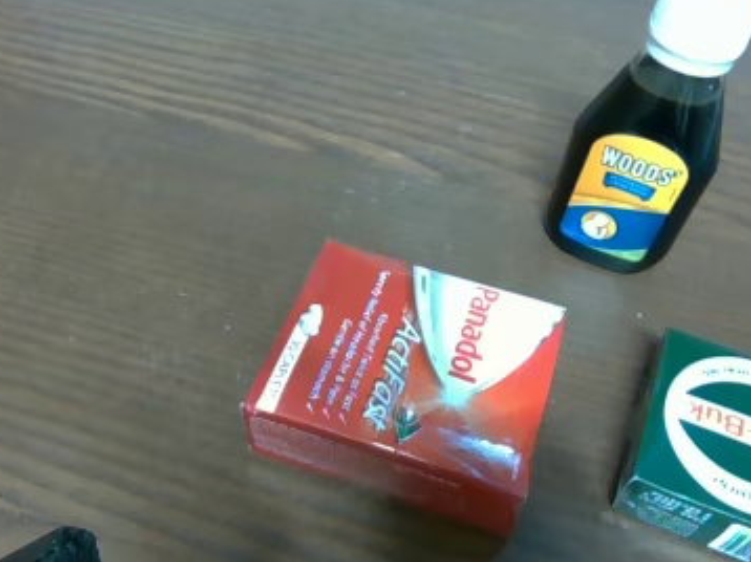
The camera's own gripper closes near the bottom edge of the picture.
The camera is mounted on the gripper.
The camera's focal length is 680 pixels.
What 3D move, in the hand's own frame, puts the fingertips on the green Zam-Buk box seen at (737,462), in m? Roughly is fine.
Go 0.10m to the right, 0.06m down and 0.10m forward.

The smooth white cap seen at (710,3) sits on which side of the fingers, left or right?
Right, that's it.

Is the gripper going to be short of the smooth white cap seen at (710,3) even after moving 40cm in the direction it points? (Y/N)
N

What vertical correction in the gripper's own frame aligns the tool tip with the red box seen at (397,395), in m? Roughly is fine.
The up/down move of the end effector in its own frame that lines it up with the red box seen at (397,395) is 0.04m down.

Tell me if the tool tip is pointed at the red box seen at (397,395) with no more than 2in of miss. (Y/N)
Y

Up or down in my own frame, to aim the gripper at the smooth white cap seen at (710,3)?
In the tool frame, the vertical direction toward the smooth white cap seen at (710,3) is up.

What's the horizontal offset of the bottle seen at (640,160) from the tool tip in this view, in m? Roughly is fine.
Close to 0.08m to the right.

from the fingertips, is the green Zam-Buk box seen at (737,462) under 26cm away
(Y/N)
Y

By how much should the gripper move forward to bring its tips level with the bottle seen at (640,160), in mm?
About 168mm along the axis.

